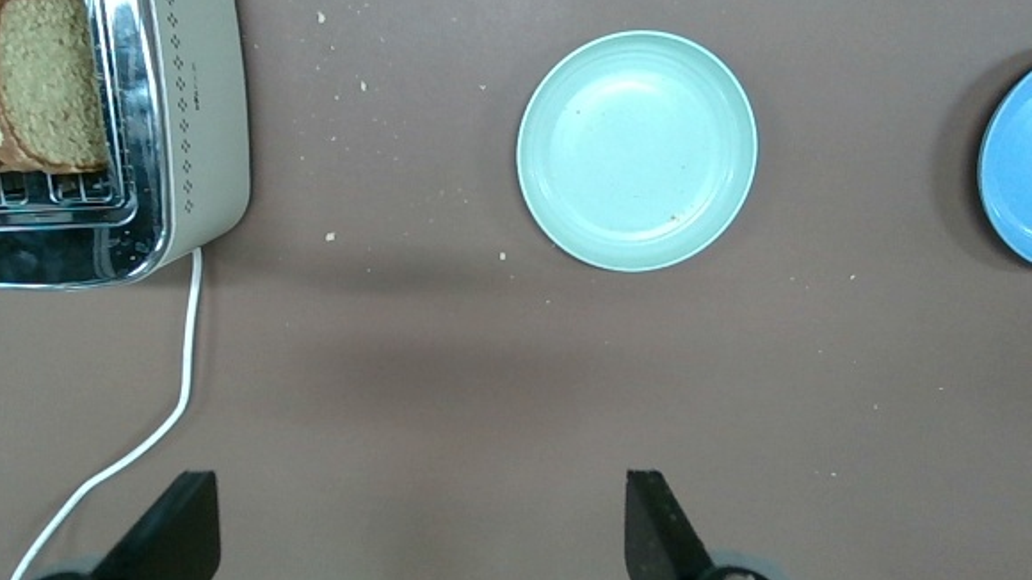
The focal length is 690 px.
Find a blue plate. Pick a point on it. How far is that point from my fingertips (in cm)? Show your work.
Where the fingertips would meet: pixel (425, 485), depth ≈ 16.4 cm
Blue plate: pixel (637, 146), depth ≈ 58.1 cm
Ahead = object depth − fingertip depth = 58.1 − 16.4 = 41.7 cm
Right of the fingertips ≈ 15.3 cm
Down from the fingertips ≈ -12.8 cm
Total distance = √(ahead² + right² + down²) = √(41.7² + 15.3² + (-12.8)²) = 46.2 cm
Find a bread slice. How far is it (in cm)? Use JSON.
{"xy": [25, 38], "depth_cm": 37.4}
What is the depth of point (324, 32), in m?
0.569
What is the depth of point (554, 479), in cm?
64.3
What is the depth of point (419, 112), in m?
0.581
